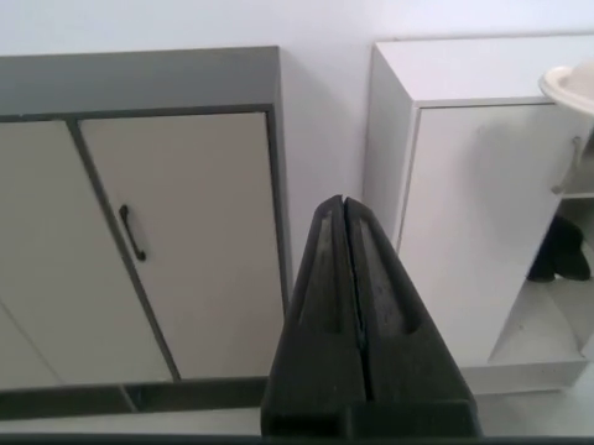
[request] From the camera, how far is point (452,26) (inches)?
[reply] I'd estimate 27.7 inches.
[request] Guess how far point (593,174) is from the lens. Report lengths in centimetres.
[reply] Roughly 71.9 centimetres.
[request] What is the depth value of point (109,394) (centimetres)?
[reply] Estimated at 95.0 centimetres.
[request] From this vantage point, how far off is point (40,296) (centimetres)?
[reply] Roughly 70.6 centimetres from the viewpoint.
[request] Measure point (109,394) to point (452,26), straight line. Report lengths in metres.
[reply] Somewhere around 1.073 metres.
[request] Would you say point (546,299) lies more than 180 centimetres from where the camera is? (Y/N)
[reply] N.
